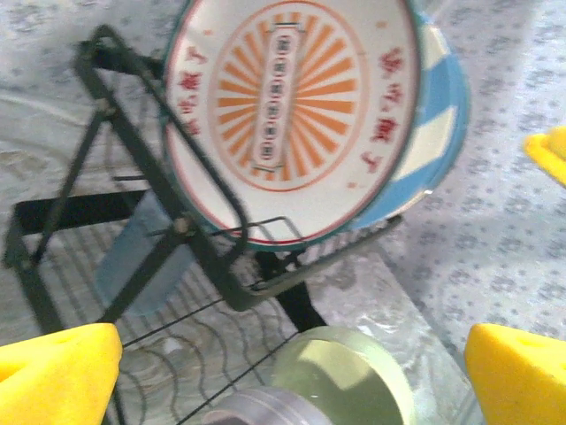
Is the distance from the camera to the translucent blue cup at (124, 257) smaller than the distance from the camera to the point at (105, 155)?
Yes.

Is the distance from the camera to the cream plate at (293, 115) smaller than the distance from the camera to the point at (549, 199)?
Yes.

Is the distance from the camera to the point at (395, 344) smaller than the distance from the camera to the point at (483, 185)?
Yes.

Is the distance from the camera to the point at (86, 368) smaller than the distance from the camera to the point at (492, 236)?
Yes.

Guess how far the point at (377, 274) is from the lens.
Looks like 30.9 in.

